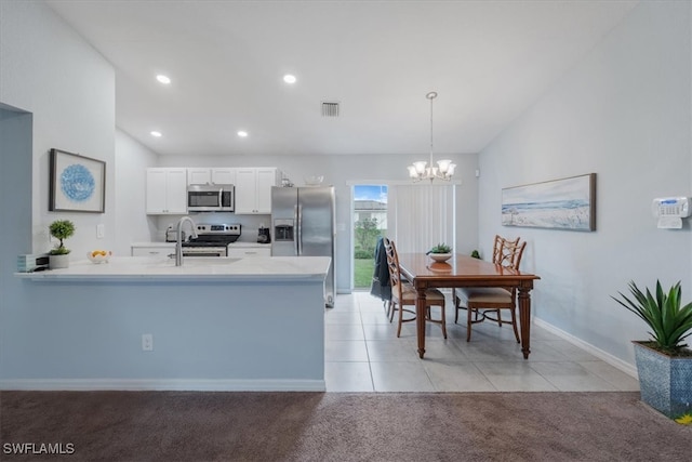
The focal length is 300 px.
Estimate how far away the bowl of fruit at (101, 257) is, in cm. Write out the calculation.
Edge pixels: (87, 255), (111, 255)
Physical size ≈ 19.3 cm
Size in the image = 111 - 87 = 24 px
Depth = focal length · physical size / size in the image = 300 · 19.3 / 24 = 241.2 cm
